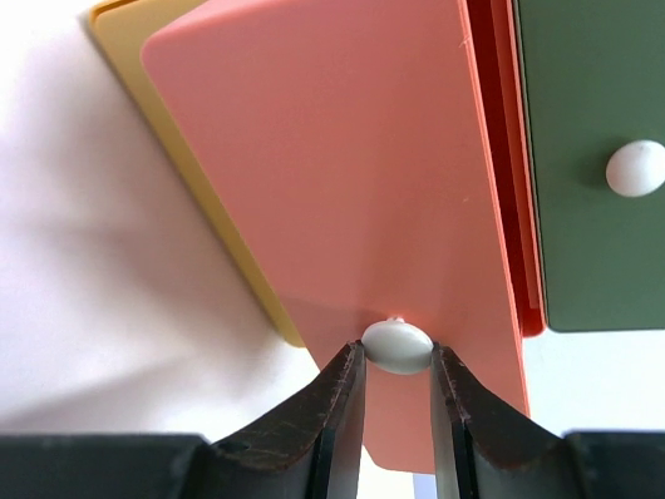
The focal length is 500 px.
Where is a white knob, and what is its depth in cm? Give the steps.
Pixel: (639, 168)
Edges: (639, 141), (639, 196)
Size in the image = 196 - 141 = 55 px
Real size ~ 2.0 cm
Depth = focal length * real size / size in the image = 500 * 2.0 / 55 = 18.2 cm
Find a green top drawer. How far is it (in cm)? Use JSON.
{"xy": [627, 63], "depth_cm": 15.4}
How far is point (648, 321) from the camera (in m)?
0.229
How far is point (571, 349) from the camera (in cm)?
52.9
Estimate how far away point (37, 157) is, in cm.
15.3
